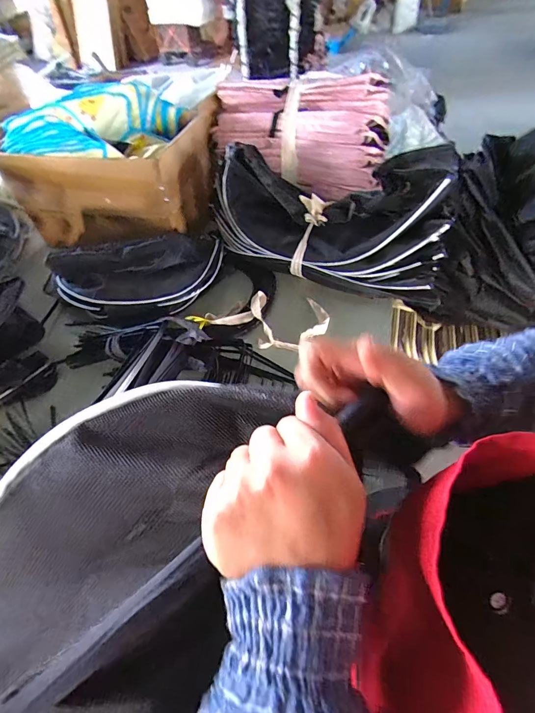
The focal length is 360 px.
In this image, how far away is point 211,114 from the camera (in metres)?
1.231

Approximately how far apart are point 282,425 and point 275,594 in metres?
0.091

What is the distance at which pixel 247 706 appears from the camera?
0.159 m

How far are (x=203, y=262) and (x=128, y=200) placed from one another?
295 millimetres

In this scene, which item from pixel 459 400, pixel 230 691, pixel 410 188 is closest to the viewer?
pixel 230 691

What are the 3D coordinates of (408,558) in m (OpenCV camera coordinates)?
(0.095, 0.137, 0.240)

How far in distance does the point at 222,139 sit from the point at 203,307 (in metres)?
0.639

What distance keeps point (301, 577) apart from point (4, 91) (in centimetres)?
206.6

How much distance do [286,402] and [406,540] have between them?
0.126 metres

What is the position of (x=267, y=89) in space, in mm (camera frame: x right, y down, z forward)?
(-1, -851, 1133)

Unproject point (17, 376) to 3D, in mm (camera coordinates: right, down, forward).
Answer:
(-586, 47, 835)

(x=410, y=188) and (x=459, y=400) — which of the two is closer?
(x=459, y=400)

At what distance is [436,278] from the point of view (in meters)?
0.967

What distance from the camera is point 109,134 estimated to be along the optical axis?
111.5 cm

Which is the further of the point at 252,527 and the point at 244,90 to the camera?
the point at 244,90

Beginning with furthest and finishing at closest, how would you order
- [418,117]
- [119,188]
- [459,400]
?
1. [418,117]
2. [119,188]
3. [459,400]

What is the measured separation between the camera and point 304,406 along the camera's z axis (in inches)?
8.93

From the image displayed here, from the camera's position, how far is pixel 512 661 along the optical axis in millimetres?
173

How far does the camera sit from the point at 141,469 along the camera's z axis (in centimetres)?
26.8

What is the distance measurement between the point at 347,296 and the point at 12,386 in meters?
0.856

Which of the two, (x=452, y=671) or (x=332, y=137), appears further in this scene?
(x=332, y=137)

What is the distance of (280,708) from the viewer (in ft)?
0.513

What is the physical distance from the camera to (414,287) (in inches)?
36.66
